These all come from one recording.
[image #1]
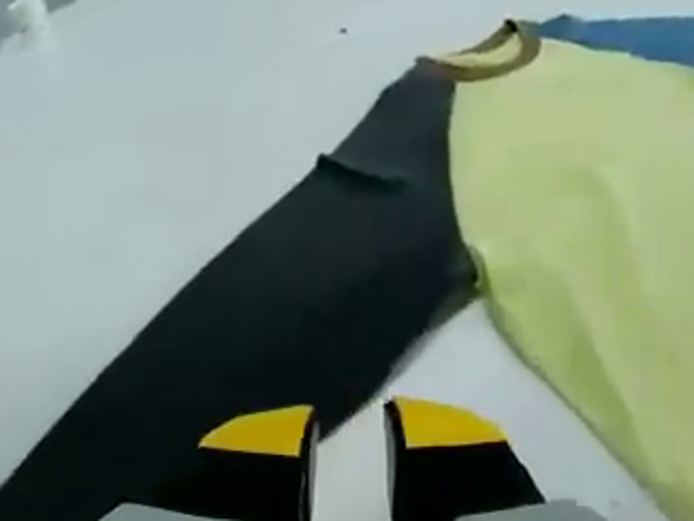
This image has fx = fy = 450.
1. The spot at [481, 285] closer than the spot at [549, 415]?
nope
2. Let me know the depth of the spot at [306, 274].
roughly 253mm
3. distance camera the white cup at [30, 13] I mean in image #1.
roughly 532mm
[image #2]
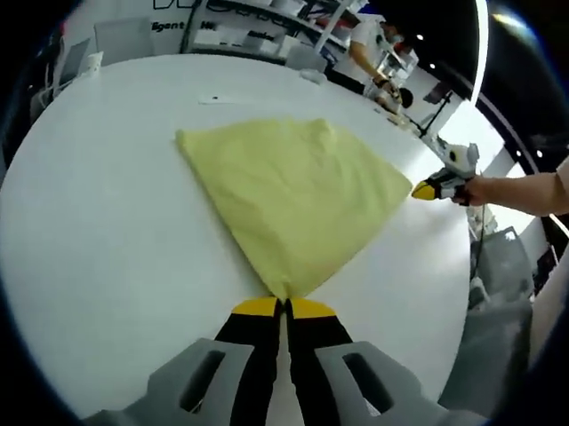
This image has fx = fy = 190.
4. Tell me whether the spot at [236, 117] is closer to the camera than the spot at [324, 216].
nope
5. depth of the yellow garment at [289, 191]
roughly 178mm
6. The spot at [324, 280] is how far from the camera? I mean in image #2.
roughly 141mm
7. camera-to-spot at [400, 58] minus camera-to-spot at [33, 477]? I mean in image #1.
roughly 182mm
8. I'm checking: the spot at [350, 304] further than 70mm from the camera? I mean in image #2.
yep
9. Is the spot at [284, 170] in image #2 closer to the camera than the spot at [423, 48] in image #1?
yep
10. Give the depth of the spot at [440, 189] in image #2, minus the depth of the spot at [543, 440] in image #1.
96mm
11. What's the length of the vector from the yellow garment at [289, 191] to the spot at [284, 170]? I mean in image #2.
roughly 28mm
